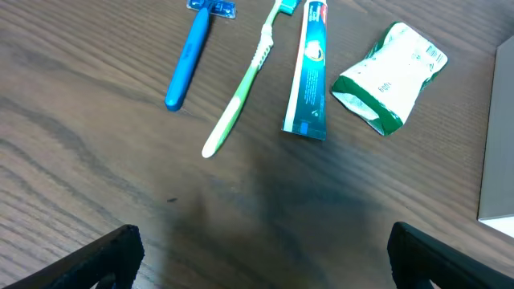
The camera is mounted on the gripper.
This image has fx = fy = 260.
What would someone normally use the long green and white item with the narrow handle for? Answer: It looks like a toothbrush, which is used for cleaning teeth.
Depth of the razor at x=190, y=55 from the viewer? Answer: approx. 0.199 m
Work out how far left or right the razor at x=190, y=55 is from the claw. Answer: left: 0.051 m
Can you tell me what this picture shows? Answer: A dark wood-grain surface holds a blue razor, a green and white toothbrush, a teal and white tube or packet, and a white and green packet, with a pale box-like object at the right edge and two dark gripper fingers at the bottom.
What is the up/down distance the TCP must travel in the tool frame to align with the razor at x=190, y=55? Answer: up: 0.046 m
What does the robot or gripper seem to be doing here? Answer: It seems to be hovering over the surface near some small items, perhaps to pick up or sort them, though it isn't holding anything in view.
